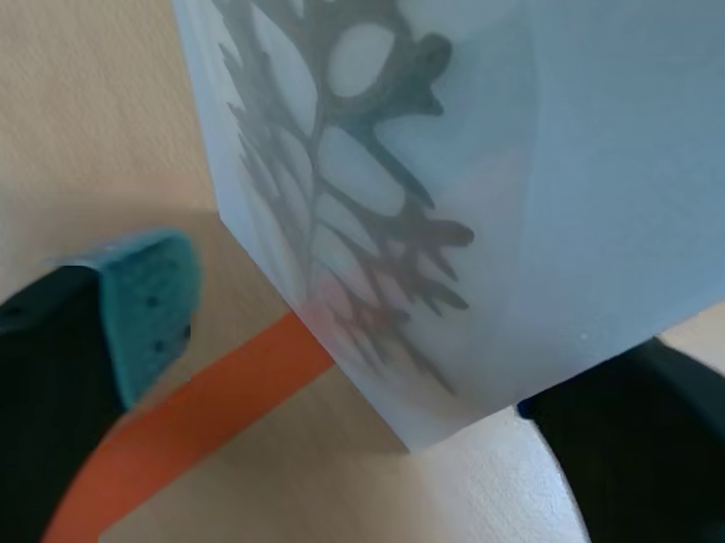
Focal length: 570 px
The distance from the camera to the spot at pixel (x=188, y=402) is 15.7cm.
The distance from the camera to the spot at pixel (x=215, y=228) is 17.8cm.
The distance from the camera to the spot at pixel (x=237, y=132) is 12.2cm.
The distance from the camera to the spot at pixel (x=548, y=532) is 14.9cm.
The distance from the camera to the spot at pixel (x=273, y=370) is 16.2cm.
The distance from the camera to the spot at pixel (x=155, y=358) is 13.6cm.
